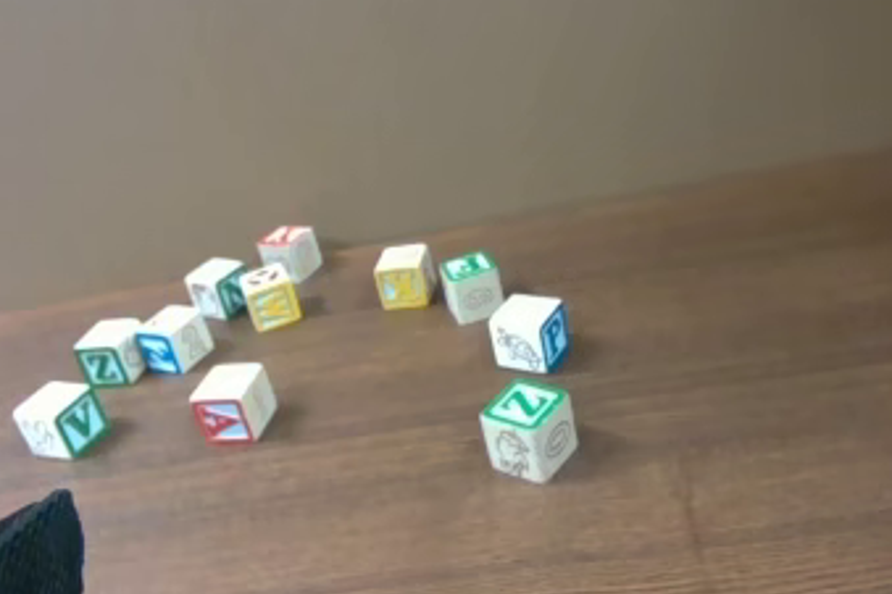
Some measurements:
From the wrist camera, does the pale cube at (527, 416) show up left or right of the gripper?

Right.

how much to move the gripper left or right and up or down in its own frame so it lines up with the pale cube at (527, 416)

0.014 meters right, 0.157 meters down.

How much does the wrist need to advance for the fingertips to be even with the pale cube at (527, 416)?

Roughly 0.236 meters.

